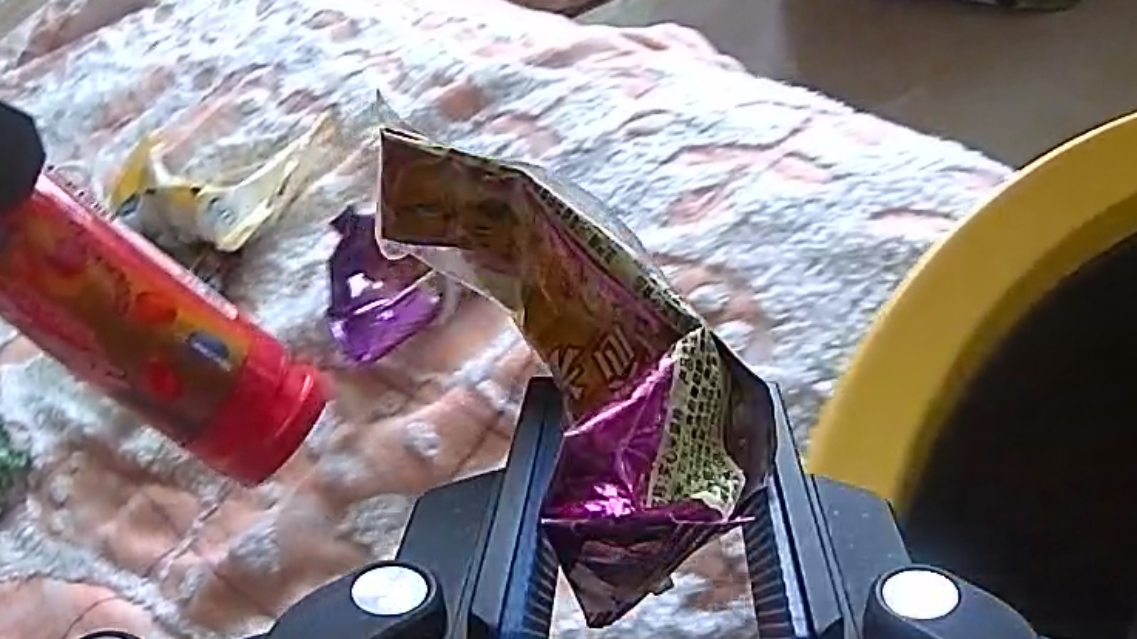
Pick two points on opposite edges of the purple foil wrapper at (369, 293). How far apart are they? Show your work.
Physical size ≈ 3.3 cm
Edge pixels: (332, 256), (411, 336)
Size in the image = √((411 - 332)² + (336 - 256)²) = 112 px
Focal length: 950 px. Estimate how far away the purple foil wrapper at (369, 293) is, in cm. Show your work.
Distance from the camera = focal length × physical size / size in the image = 950 × 3.3 / 112 = 28.0 cm
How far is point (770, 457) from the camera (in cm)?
9.8
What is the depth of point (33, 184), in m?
0.14
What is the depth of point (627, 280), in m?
0.11
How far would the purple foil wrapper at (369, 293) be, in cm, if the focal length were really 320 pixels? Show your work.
Distance from the camera = focal length × physical size / size in the image = 320 × 3.3 / 112 = 9.4 cm
